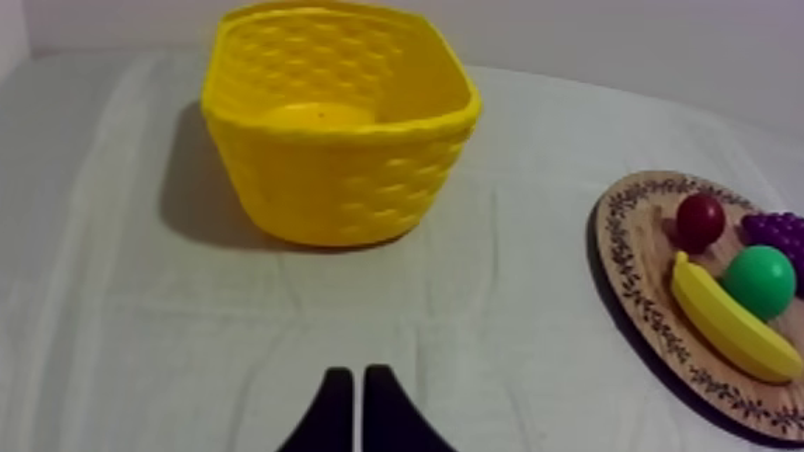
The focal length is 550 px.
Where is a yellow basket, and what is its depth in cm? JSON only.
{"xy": [340, 97], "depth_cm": 53.3}
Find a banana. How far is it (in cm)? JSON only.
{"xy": [742, 337], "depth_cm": 33.3}
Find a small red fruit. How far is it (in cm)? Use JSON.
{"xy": [700, 216], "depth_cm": 42.0}
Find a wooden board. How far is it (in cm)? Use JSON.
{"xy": [779, 409], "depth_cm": 31.4}
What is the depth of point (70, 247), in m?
0.379
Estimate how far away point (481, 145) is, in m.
0.532
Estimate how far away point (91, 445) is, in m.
0.272
